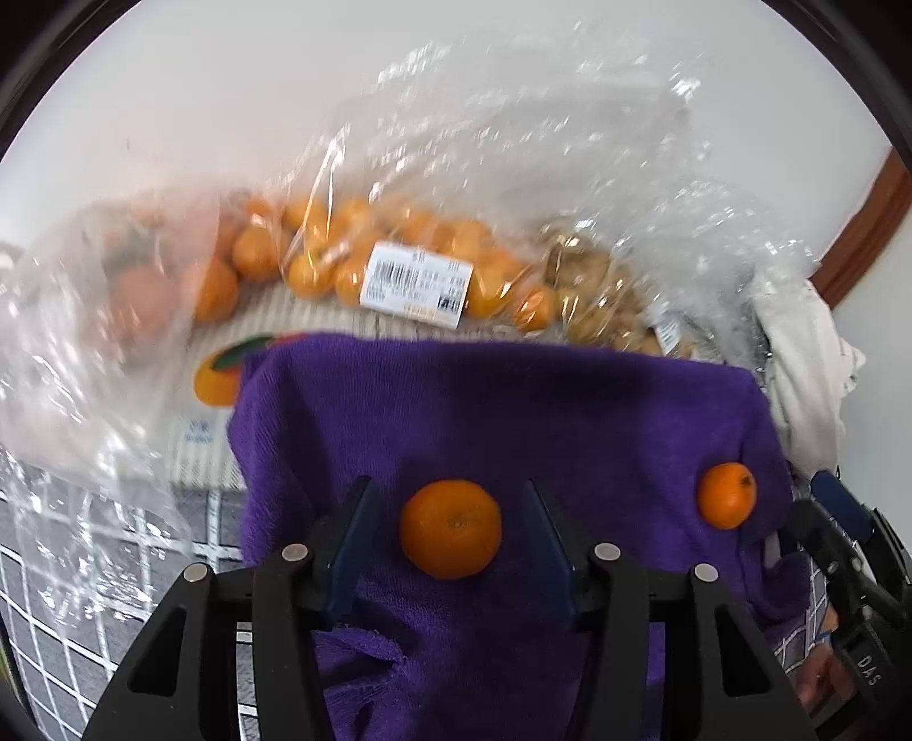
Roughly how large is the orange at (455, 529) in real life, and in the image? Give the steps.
Actual span ≈ 3.8 cm
Edges: (399, 529), (501, 529)
Apparent span = 501 - 399 = 102 px
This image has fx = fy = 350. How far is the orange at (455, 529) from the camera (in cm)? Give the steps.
Depth = focal length × actual span / apparent span = 350 × 3.8 / 102 = 13.0 cm
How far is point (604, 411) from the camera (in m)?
0.186
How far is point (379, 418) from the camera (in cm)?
15.2
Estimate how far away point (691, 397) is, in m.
0.195
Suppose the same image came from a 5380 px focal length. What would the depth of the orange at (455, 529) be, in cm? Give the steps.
Depth = focal length × actual span / apparent span = 5380 × 3.8 / 102 = 200.4 cm
